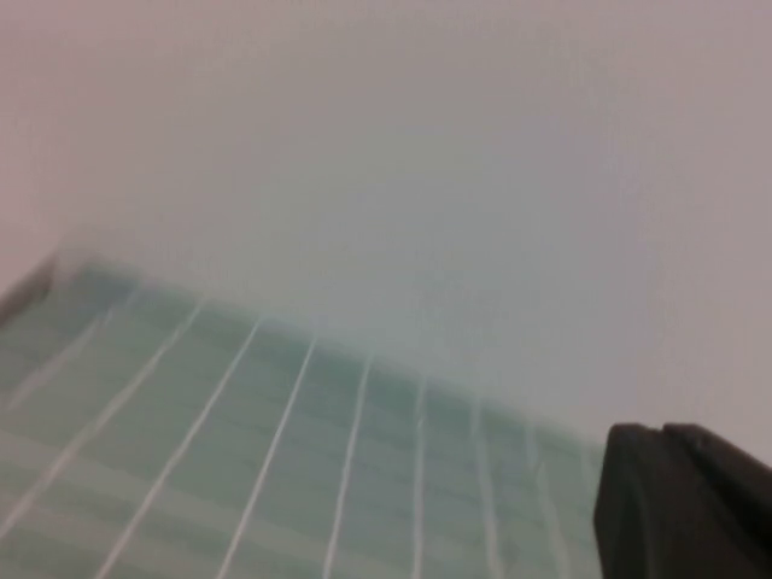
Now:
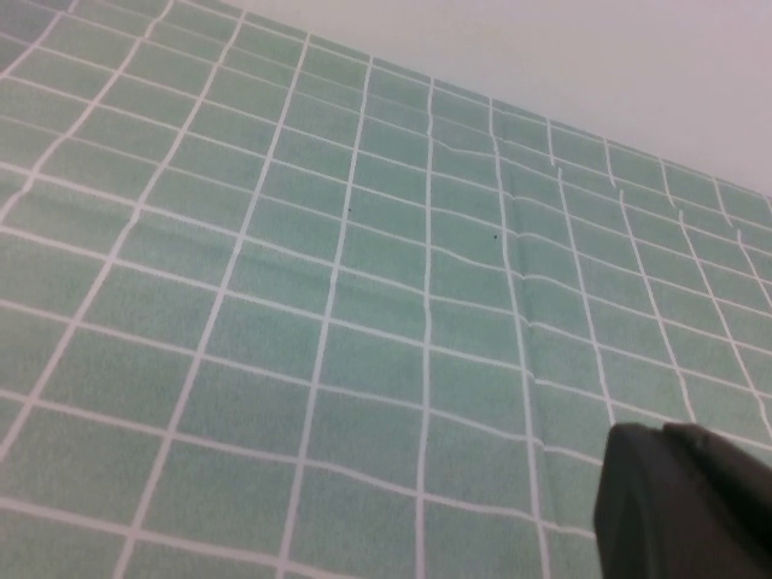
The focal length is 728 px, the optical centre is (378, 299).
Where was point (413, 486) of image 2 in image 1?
out of view
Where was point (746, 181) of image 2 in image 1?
hidden
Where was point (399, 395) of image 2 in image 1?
out of view
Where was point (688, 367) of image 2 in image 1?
out of view
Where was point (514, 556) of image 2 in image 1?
out of view
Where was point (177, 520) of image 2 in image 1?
out of view
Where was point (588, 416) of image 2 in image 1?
out of view
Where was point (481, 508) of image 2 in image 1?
out of view
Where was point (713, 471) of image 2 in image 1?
on the gripper
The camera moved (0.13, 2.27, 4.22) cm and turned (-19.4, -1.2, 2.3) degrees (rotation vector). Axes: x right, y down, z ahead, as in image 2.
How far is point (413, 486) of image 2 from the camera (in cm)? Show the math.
In image 1: out of view, so can't triangulate
Depth by eye ≈ 32.0 cm
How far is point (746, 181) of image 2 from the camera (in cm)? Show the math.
In image 1: hidden, so can't triangulate
Depth by eye ≈ 71.3 cm
